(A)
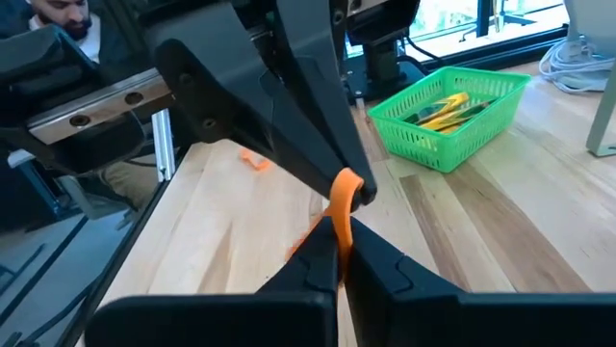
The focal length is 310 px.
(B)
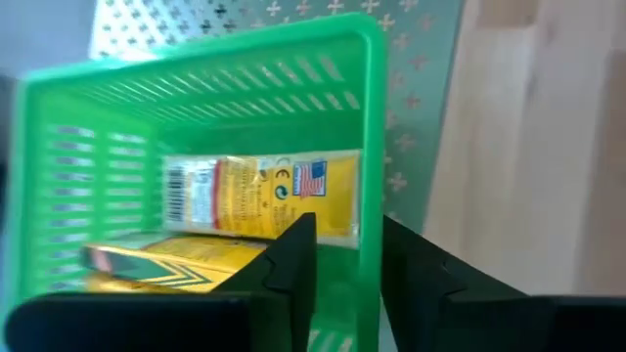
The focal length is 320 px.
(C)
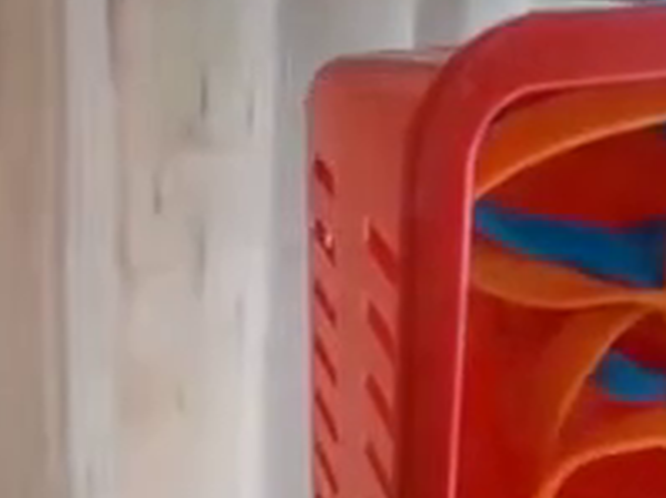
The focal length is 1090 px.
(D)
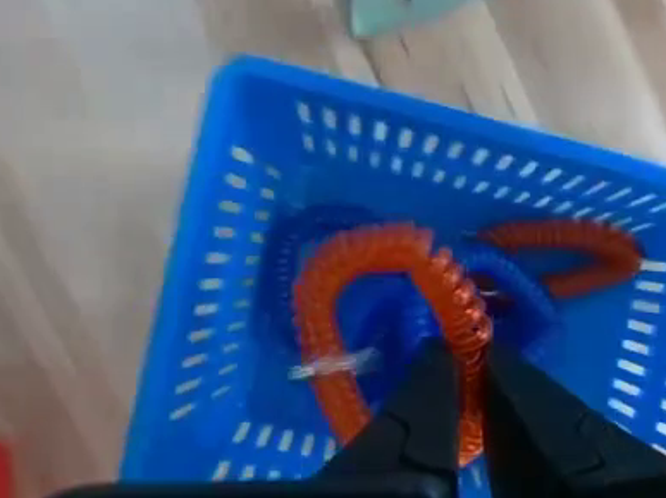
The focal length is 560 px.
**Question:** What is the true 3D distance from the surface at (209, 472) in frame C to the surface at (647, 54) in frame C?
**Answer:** 26.0 cm or so.

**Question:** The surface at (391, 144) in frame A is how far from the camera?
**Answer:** That's 37.9 cm.

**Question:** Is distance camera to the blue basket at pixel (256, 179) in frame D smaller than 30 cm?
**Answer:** yes

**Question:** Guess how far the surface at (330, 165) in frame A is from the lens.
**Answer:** Roughly 9.9 cm.

